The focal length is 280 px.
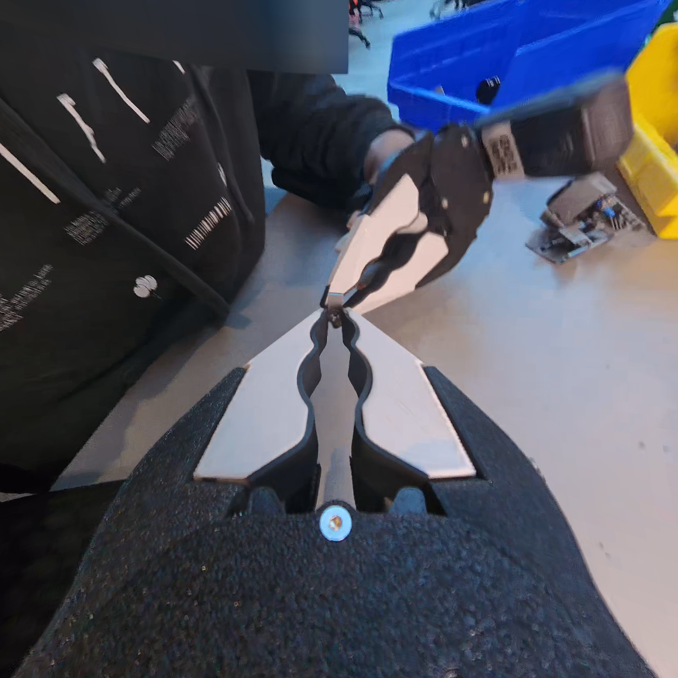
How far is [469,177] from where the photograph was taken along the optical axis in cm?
20.6

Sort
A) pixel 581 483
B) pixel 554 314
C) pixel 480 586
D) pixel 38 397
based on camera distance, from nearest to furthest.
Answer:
1. pixel 480 586
2. pixel 581 483
3. pixel 38 397
4. pixel 554 314

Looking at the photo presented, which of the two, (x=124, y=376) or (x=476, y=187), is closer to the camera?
(x=476, y=187)

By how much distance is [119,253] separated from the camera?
18.8 cm

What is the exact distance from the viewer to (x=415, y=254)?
20.3 cm

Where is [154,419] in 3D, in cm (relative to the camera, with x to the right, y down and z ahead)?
(-14.3, 6.3, 22.1)

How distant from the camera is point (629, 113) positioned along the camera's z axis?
133 mm

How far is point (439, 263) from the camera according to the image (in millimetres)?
214

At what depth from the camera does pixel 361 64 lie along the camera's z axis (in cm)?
301.1

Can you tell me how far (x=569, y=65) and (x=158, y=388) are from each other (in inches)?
23.02

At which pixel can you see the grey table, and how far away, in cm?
(513, 367), 20.9 cm

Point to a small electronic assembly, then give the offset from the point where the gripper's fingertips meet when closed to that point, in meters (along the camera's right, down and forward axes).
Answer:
[587,227], offset (0.232, -0.089, 0.113)

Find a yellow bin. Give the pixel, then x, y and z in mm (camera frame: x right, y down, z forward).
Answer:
[653,146], at (285, -175, 258)

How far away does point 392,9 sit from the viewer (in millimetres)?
4112

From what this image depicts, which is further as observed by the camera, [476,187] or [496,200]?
[496,200]

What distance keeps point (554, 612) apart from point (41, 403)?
284 millimetres

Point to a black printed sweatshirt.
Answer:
(109, 184)

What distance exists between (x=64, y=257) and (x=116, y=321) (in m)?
0.052

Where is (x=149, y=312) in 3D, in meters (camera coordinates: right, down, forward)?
(-0.148, -0.021, 0.222)

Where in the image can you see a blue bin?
[513, 55]

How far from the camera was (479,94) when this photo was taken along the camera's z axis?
0.475 m
